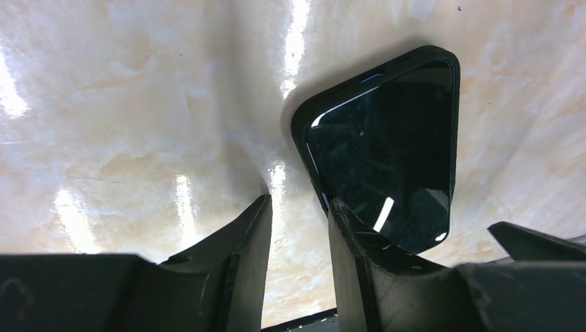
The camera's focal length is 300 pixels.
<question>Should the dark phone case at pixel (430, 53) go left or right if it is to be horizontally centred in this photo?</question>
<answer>left</answer>
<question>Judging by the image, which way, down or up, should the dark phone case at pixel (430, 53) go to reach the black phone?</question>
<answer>down</answer>
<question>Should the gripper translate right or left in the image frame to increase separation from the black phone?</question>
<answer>left</answer>
